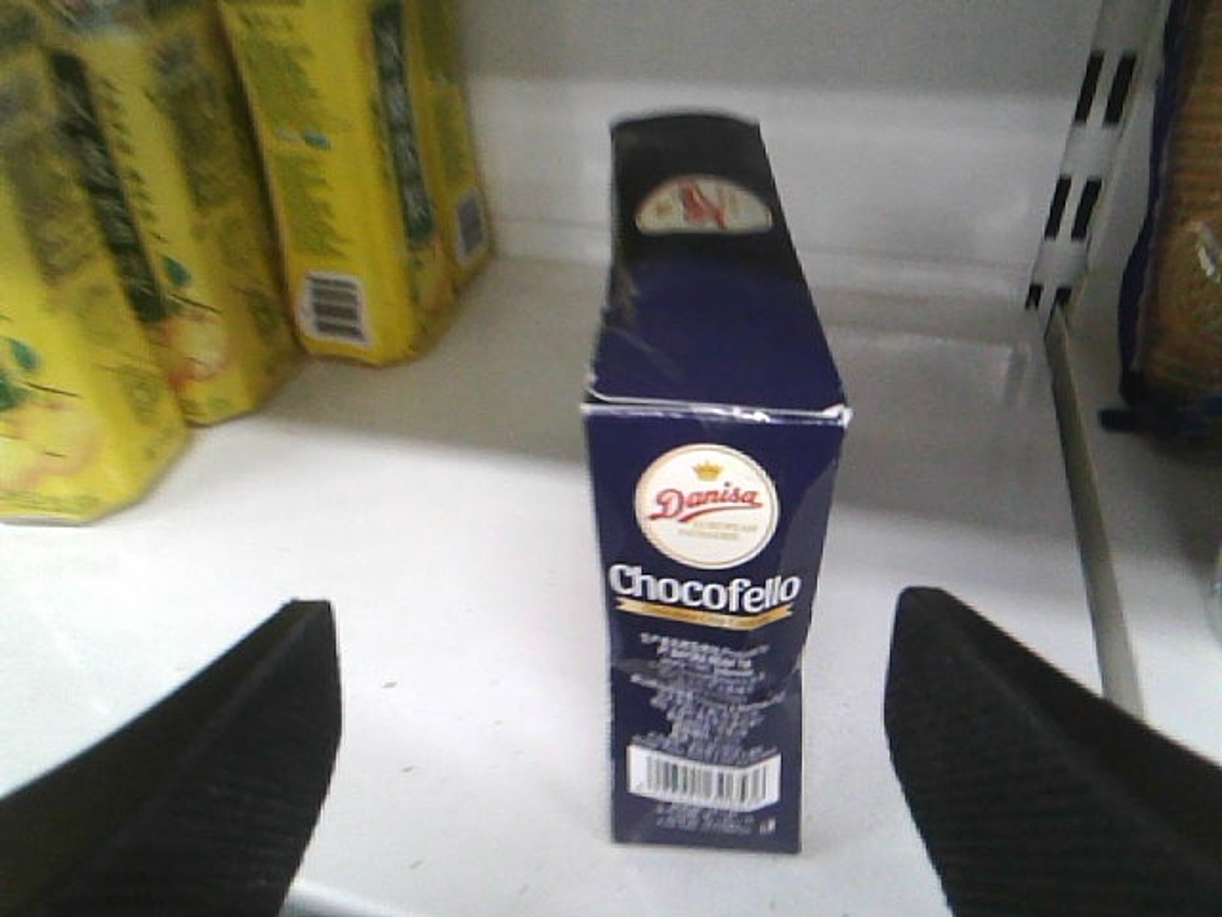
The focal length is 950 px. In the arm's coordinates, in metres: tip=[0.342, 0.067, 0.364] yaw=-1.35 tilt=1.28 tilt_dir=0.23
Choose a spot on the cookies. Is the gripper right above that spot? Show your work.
Cookies: at (711, 575)
Spot straight below the gripper: below the picture
Offset right in the picture: about 0.016 m
Offset up in the picture: about 0.039 m
Picture right, in the arm's axes = (cos(yaw), sin(yaw)) = (cos(-1.35), sin(-1.35)) = (0.219, -0.976)
Picture up, in the arm's axes = (-sin(yaw), cos(yaw)) = (0.976, 0.219)
Move = offset right * picture right + offset up * picture up = 0.016 * (0.219, -0.976) + 0.039 * (0.976, 0.219) = (0.042, -0.007) m
Target = tip + move = (0.342, 0.067) + (0.042, -0.007) = (0.384, 0.060) m
Distance to move = sqrt(0.042^2 + (-0.007)^2) = 0.043 m
Lined up (within 0.02 m)? 0.043 >= 0.02, so no
